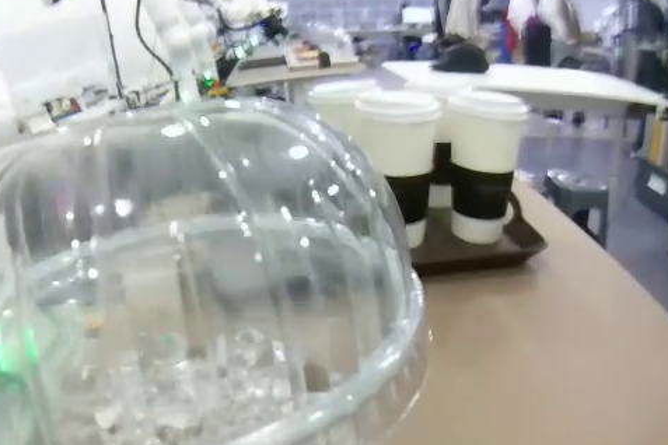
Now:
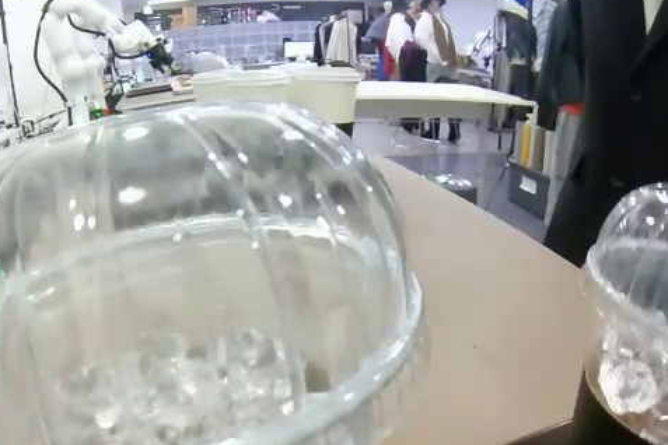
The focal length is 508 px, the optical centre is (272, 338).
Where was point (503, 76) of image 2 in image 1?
[630, 61]
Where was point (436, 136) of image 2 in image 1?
[561, 116]
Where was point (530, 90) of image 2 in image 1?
[660, 81]
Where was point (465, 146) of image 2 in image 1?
[589, 131]
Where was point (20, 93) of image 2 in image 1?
[123, 63]
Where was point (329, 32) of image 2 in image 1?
[449, 1]
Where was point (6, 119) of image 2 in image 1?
[109, 90]
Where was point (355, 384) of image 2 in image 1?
moved
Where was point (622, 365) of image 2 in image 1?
out of view
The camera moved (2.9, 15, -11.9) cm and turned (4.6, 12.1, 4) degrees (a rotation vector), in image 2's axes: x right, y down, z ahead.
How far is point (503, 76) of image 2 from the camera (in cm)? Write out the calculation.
Same point in image 1: (630, 61)
Lens distortion: too large to triangulate
Estimated depth ≈ 424.0 cm
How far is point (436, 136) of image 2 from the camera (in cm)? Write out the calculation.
Same point in image 1: (561, 116)
Lens distortion: too large to triangulate
Estimated depth ≈ 528.3 cm
